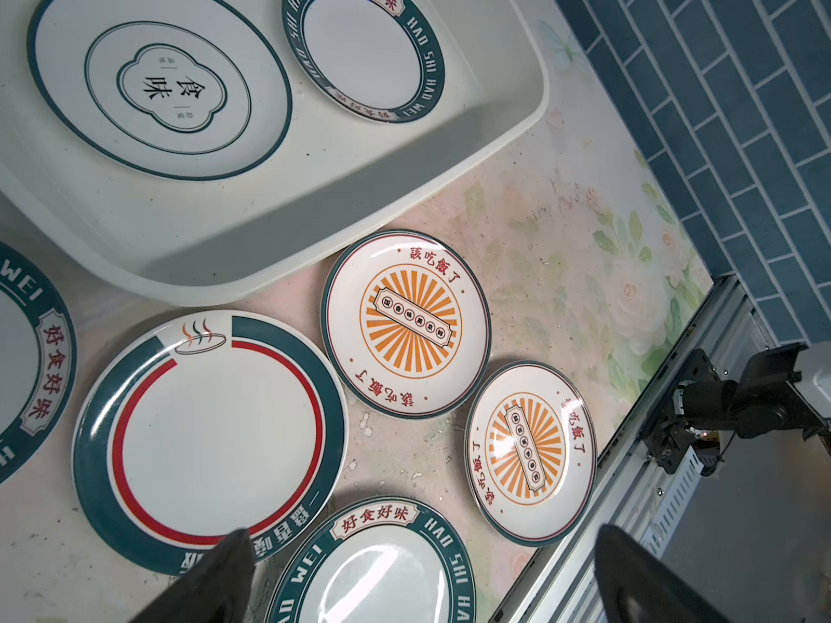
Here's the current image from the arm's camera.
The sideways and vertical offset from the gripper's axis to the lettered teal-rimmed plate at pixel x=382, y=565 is 3.3 centimeters left and 21.7 centimeters down.
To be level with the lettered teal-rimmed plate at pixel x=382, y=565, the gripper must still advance 13.2 centimeters.
